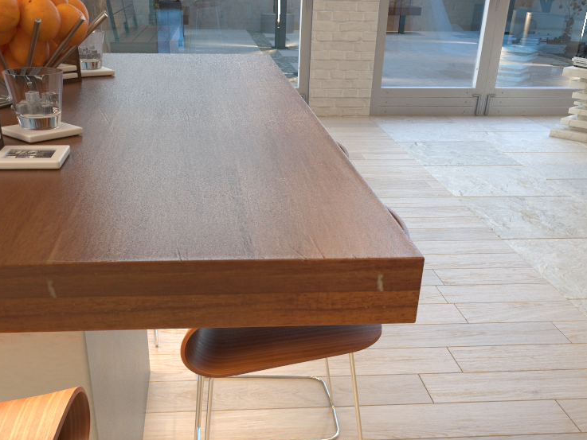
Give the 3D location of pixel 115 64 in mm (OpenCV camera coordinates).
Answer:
(-479, -407, 1974)

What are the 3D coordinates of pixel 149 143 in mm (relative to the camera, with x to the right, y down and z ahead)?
(-225, -116, 1123)

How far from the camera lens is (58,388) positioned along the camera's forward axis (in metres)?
1.06

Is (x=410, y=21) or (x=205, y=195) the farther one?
(x=410, y=21)

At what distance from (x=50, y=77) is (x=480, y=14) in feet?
19.0

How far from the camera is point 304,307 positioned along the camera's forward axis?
2.29ft

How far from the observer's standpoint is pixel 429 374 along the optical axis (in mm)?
2251

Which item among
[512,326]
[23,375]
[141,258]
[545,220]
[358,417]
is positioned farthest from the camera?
[545,220]

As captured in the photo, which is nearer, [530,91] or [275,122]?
[275,122]

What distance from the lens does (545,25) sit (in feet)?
21.2

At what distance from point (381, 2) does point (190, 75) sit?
4.65 m

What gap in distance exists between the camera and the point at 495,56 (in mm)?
6425

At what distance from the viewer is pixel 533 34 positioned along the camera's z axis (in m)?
6.47

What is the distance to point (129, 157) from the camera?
104 centimetres

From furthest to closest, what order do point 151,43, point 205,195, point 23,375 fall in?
point 151,43 > point 23,375 > point 205,195

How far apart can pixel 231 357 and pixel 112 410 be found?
304 mm

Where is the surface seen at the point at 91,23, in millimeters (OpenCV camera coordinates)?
(-392, -373, 1441)

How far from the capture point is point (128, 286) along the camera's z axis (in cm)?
67

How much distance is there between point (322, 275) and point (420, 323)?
200cm

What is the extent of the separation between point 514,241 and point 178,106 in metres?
2.47

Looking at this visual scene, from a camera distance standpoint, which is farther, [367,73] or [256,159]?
[367,73]

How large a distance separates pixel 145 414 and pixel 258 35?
469 cm

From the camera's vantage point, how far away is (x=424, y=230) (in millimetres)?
3610
